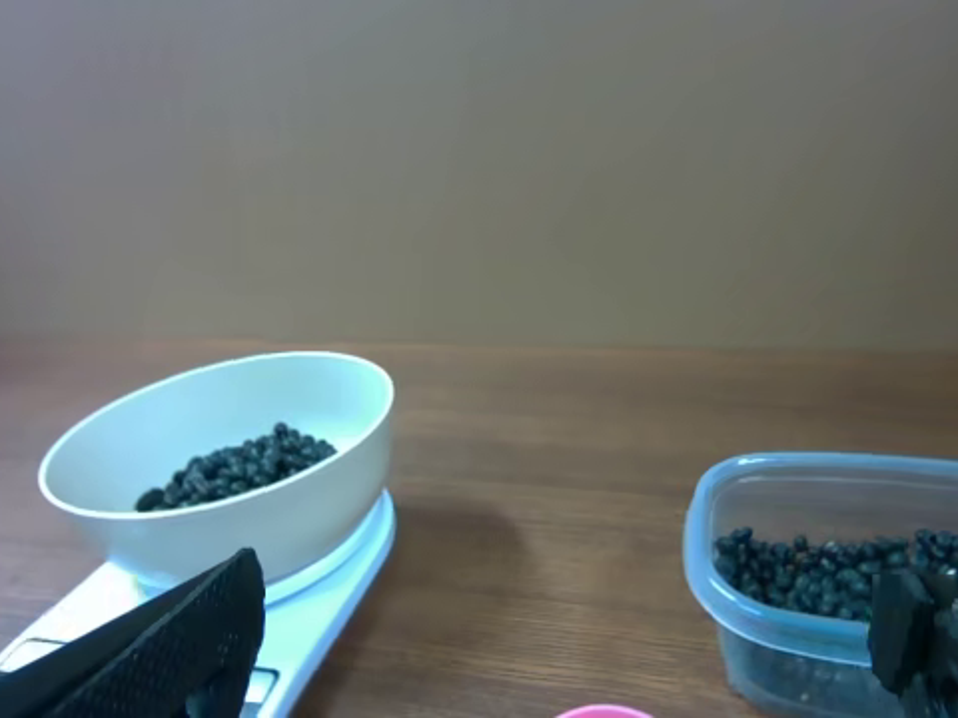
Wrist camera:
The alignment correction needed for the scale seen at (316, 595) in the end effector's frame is 13.4 cm to the left and 17.5 cm down.
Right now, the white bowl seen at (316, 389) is 35.7 cm from the gripper tips.
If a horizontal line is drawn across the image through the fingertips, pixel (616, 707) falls below it.
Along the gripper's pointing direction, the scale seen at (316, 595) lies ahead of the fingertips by 17.5 cm.
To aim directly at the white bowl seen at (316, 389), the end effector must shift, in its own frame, down.
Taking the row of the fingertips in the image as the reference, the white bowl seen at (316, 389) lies above it.
